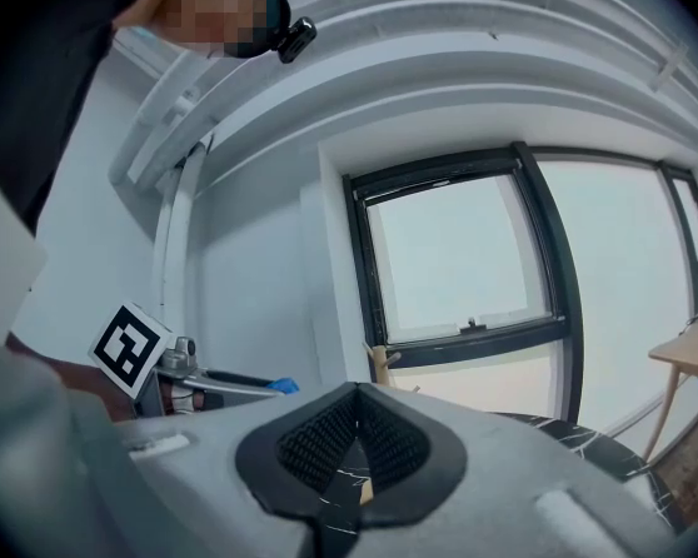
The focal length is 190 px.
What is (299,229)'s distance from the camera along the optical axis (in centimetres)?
66.5

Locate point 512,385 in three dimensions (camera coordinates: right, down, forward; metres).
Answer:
(0.738, 0.483, 0.611)

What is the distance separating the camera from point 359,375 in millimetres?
625

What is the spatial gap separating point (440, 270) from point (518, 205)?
1.750ft

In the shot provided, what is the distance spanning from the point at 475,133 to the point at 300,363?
120.7cm

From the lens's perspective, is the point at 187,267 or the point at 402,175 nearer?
the point at 402,175

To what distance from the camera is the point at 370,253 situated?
85.0 centimetres

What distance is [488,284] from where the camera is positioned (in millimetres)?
733

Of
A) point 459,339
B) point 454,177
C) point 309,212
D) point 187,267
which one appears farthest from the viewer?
point 187,267

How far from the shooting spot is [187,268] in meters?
0.920

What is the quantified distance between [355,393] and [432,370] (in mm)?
824

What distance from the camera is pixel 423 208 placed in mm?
862

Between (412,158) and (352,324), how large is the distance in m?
0.841

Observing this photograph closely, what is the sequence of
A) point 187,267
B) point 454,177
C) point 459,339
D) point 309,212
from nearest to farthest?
point 309,212 → point 459,339 → point 454,177 → point 187,267

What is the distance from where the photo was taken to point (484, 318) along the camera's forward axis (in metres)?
0.724

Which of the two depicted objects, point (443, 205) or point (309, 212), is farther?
point (443, 205)

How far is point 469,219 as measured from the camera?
0.783 metres

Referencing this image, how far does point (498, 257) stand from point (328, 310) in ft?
2.599

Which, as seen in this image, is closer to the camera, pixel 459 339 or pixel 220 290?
pixel 459 339

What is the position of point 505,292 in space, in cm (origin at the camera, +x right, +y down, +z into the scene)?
(71.2, 5.4, 70.1)

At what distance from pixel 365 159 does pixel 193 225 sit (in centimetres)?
105.1

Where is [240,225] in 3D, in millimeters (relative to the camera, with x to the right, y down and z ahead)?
(-489, -242, 782)

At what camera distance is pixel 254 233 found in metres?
0.743
